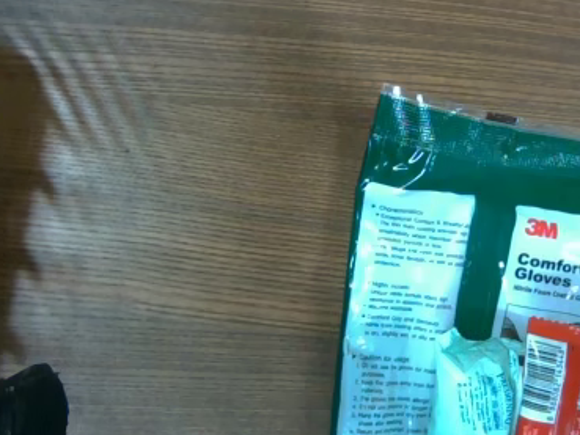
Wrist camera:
Which is further into the scene, pixel 510,409 or pixel 495,32?
Answer:
pixel 495,32
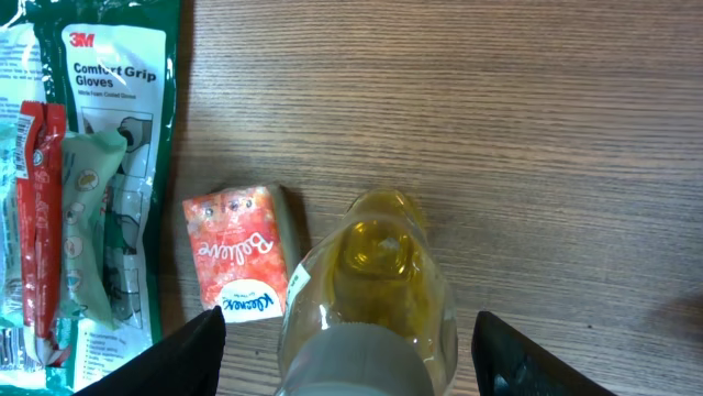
Which is further into the scene, pixel 26,364 or pixel 524,91?
Answer:
pixel 26,364
